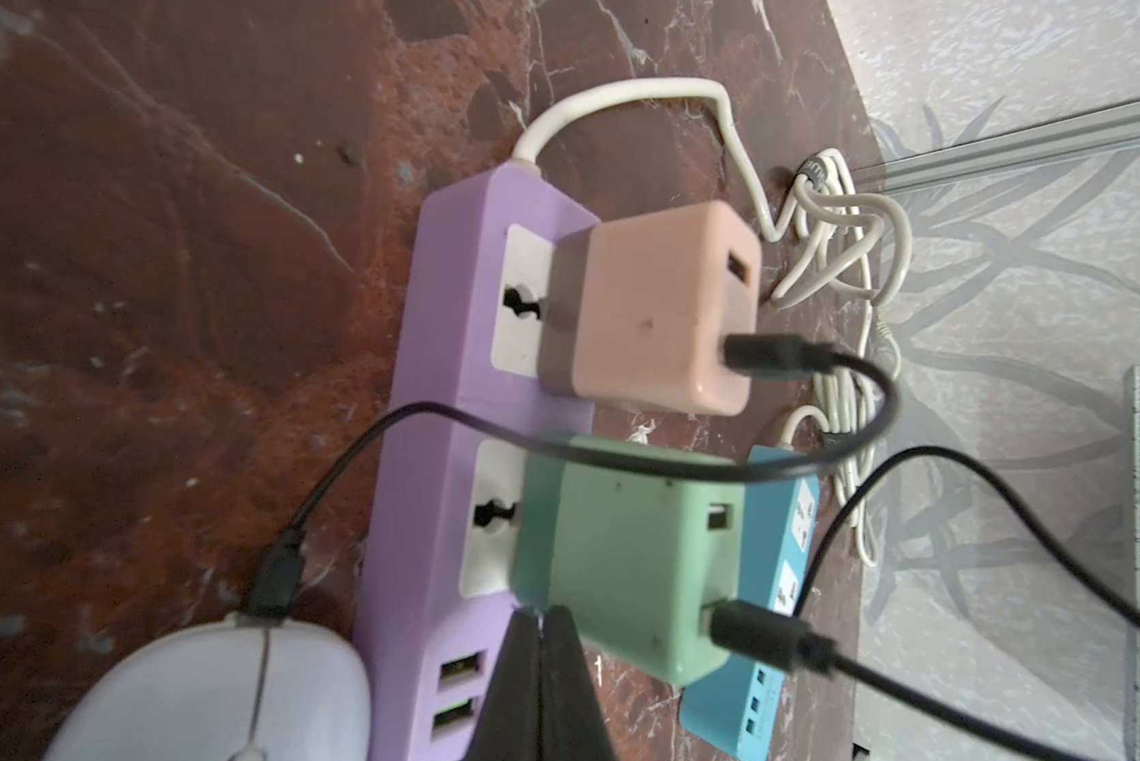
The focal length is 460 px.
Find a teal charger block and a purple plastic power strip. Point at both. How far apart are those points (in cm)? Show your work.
Teal charger block: at (629, 544), depth ≈ 9.2 cm
Purple plastic power strip: at (420, 626), depth ≈ 9.7 cm
Difference in the image plane ≈ 4.7 cm
Depth difference = 9.7 − 9.2 = 0.5 cm
Straight-line distance = √(difference in the image plane² + depth difference²) = √(4.7² + 0.5²) = 4.7 cm
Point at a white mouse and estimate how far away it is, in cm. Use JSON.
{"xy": [229, 703], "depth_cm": 8.3}
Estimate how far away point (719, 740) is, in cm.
22.3
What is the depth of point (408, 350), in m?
0.119
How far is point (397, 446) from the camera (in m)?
0.114
